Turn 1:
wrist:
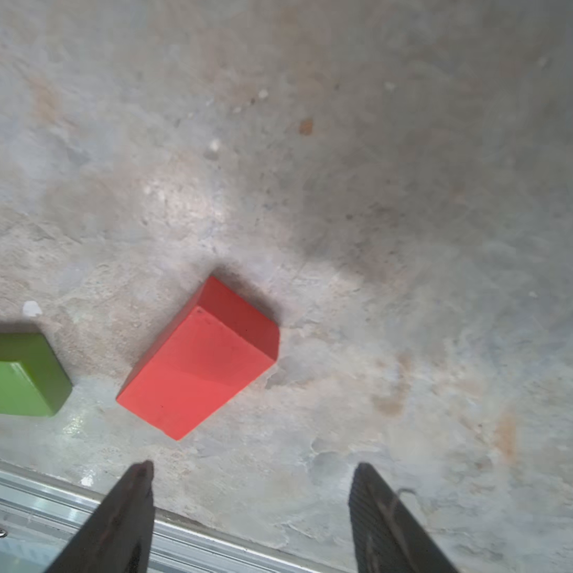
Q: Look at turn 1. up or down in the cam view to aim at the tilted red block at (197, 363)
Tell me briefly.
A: Up.
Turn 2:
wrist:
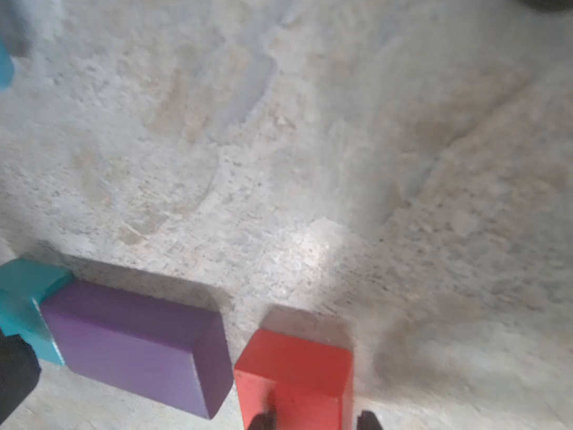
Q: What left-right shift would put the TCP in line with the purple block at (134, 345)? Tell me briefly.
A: 5.3 cm to the left, approximately.
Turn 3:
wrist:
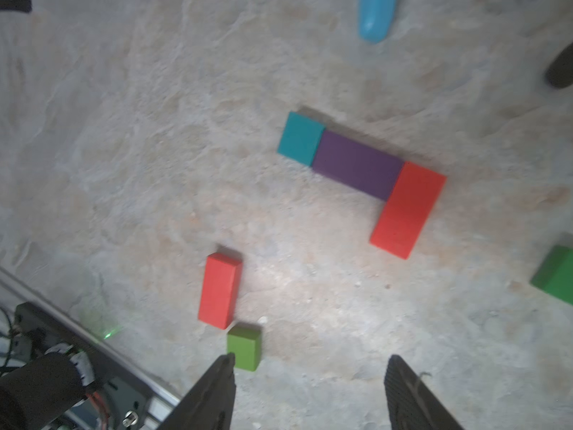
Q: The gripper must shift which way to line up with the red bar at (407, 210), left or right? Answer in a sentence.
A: For the red bar at (407, 210), it's right.
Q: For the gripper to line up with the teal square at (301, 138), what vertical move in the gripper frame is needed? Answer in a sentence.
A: You need 6.1 cm up.
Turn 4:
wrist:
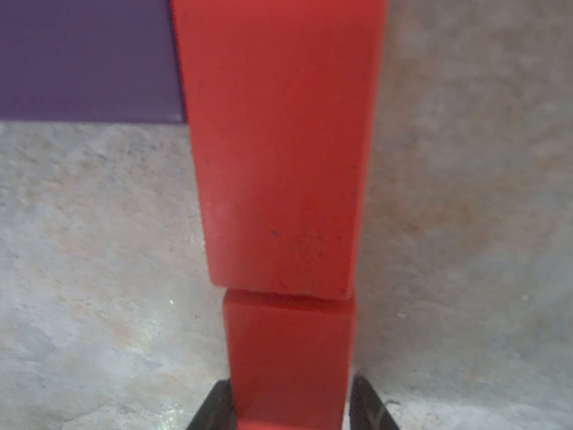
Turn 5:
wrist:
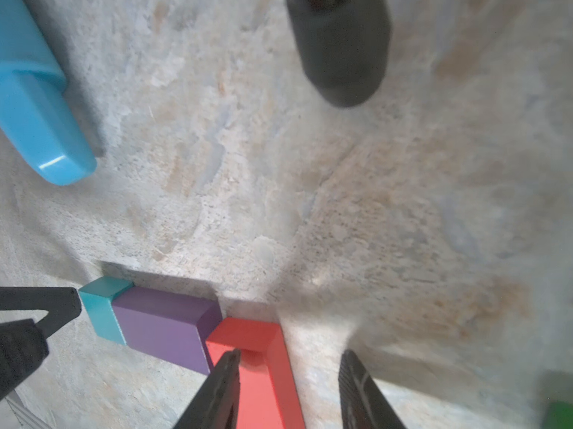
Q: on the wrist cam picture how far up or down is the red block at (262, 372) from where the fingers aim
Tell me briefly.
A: 0.5 cm down relative to the gripper axis.
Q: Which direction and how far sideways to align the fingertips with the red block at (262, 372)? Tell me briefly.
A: 1.0 cm to the left.
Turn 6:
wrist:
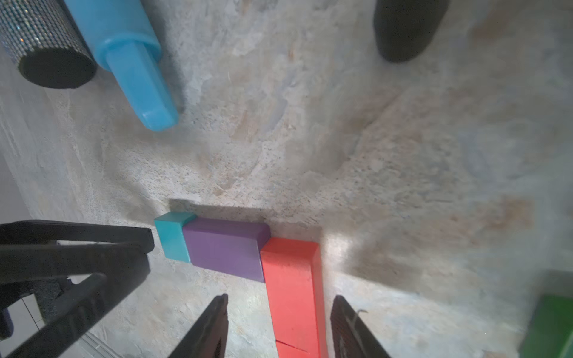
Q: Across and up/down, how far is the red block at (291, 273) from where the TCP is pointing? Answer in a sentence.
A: Jog 0.6 cm to the right and 0.4 cm up.
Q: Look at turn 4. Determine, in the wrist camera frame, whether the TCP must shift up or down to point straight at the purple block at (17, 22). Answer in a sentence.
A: Shift up.
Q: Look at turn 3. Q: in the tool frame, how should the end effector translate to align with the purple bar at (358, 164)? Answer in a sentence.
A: Correction is 3.4 cm to the right and 4.7 cm up.
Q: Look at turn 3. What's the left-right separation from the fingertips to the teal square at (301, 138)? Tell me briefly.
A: About 0.8 cm to the left, I think.
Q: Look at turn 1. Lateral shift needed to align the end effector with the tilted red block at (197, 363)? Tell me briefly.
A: Estimate: 1.8 cm to the left.
